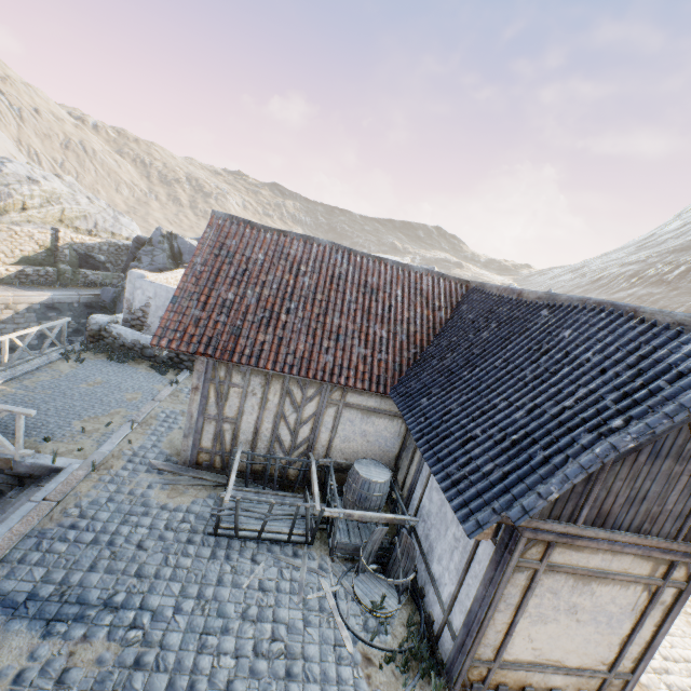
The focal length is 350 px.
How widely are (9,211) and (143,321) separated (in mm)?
18074

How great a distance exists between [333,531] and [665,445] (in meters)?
5.88

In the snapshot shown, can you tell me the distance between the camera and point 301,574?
6309mm

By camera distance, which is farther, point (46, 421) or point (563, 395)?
point (46, 421)

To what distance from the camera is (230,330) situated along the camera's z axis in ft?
26.0

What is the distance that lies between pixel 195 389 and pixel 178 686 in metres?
4.92

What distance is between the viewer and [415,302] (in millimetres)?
9773

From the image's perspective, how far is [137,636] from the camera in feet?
15.7

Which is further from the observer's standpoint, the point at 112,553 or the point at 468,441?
the point at 112,553

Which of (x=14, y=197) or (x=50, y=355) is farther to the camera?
(x=14, y=197)

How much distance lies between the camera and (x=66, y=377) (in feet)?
35.7

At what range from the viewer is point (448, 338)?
8.62 meters

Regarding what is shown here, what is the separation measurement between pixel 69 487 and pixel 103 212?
31.6m

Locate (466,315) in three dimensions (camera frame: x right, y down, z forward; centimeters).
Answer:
(318, -78, 905)

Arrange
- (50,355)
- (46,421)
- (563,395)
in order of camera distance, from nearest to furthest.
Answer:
(563,395)
(46,421)
(50,355)

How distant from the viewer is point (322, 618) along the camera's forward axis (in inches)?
224

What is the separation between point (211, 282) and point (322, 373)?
3.51 m

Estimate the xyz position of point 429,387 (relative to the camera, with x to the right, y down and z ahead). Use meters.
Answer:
(1.76, 0.87, 7.25)

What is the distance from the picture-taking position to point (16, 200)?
75.9ft

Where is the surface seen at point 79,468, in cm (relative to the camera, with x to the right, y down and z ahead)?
(-568, 262, 738)

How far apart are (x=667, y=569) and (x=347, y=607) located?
15.9ft

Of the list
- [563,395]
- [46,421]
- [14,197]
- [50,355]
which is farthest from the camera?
[14,197]

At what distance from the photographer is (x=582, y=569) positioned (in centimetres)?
469
